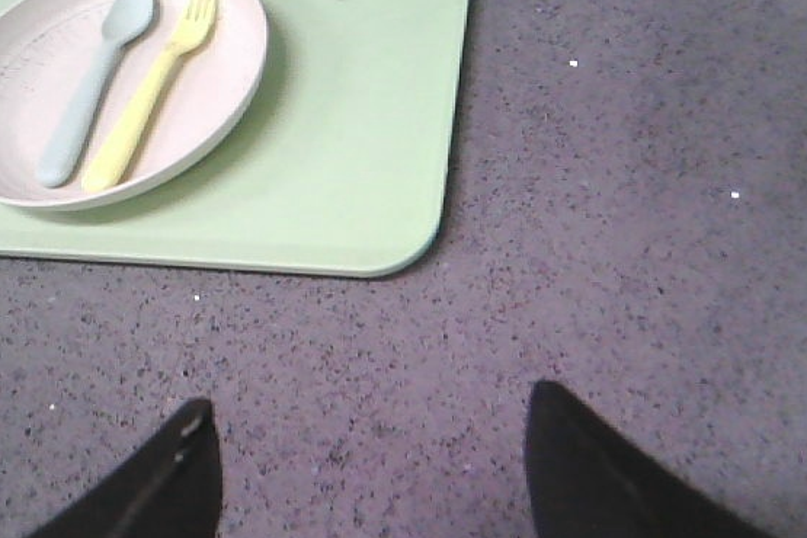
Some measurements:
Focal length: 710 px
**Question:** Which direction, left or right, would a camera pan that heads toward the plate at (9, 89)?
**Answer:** left

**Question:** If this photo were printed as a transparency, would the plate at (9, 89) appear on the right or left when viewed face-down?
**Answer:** right

